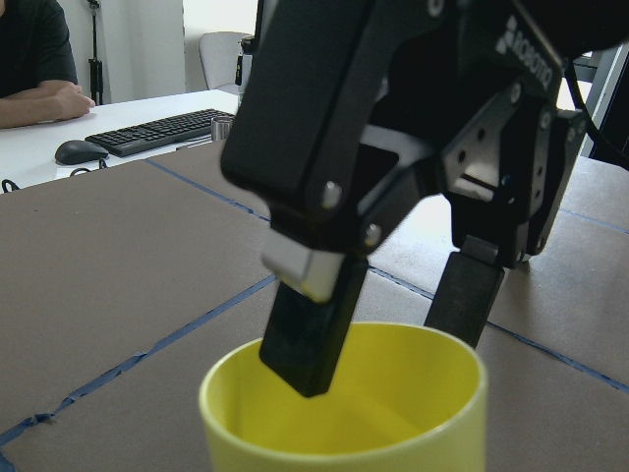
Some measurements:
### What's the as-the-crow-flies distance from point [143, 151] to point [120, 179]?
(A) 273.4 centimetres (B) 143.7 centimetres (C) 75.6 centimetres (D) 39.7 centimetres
D

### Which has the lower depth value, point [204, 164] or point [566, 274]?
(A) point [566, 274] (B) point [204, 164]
A

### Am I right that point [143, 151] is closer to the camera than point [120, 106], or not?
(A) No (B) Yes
B

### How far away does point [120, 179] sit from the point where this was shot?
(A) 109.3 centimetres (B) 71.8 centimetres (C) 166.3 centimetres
B

